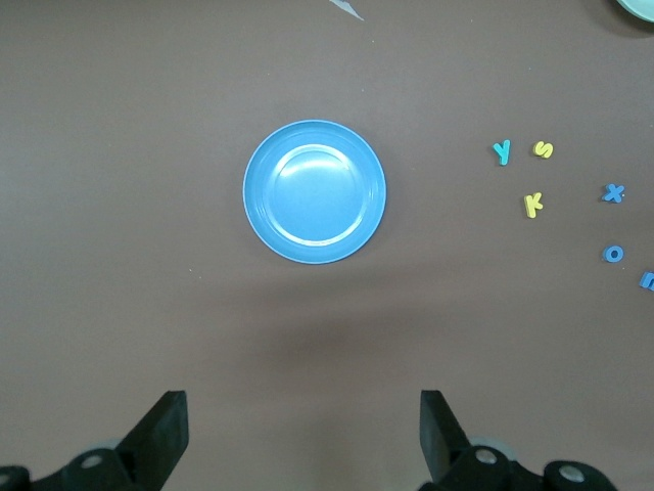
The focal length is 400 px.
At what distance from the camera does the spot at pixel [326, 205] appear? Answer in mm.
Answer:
565 mm
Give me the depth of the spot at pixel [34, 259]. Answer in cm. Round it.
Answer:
58 cm
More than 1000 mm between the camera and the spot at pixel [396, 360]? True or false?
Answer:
false
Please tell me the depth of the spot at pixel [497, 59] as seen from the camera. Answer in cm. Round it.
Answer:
54 cm
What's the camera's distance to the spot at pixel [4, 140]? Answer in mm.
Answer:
559 mm
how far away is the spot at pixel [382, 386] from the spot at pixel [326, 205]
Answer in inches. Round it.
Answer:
11 in
